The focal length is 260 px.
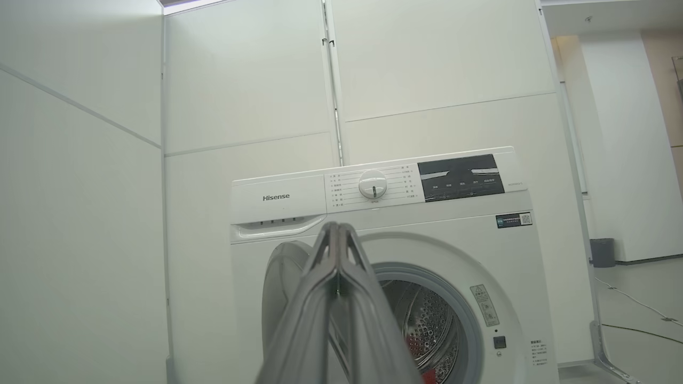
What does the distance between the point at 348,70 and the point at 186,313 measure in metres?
1.14

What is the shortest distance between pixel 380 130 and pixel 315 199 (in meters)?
0.60

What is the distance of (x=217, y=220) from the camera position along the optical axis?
101.4cm

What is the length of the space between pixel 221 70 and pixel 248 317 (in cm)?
98.4

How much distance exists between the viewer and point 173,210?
3.394ft

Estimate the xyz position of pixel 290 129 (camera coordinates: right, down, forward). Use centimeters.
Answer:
(-19.3, -23.3, 100.8)

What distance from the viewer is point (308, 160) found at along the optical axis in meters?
1.00

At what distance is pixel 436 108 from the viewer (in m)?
0.96

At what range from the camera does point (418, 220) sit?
0.46 m

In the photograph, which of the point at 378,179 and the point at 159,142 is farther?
the point at 159,142

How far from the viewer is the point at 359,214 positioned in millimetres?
459

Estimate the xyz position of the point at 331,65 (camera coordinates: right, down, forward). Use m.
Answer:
(-0.036, -0.482, 1.006)

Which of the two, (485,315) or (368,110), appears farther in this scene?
(368,110)

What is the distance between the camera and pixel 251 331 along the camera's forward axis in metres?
0.46

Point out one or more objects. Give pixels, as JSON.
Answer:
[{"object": "cable", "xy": [649, 307]}]

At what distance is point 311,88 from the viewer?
1.01m

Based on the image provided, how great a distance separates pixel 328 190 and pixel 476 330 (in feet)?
1.17
